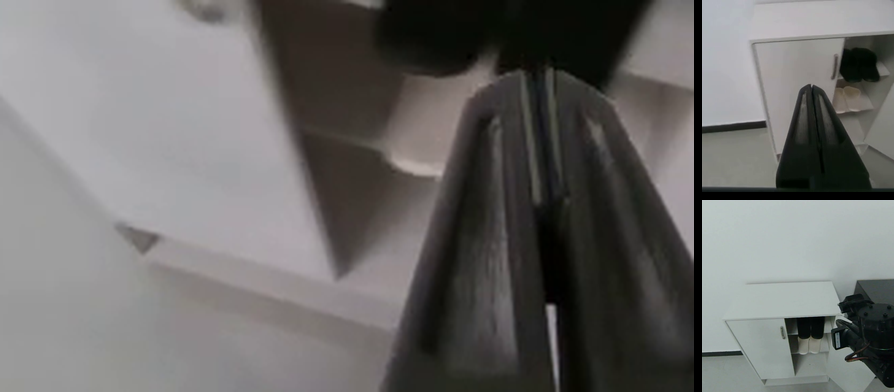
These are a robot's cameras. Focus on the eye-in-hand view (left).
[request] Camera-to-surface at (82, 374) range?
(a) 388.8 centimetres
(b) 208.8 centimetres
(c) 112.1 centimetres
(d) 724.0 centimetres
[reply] c
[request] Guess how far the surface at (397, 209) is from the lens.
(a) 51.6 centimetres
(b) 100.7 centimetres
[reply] b
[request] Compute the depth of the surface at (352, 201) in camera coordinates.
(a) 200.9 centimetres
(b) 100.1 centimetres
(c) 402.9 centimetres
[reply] b
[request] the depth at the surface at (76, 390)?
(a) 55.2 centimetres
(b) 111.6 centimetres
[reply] b
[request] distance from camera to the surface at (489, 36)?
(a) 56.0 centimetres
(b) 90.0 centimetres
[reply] a
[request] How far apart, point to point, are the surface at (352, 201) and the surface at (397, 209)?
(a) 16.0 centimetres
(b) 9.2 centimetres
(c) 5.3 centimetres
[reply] c
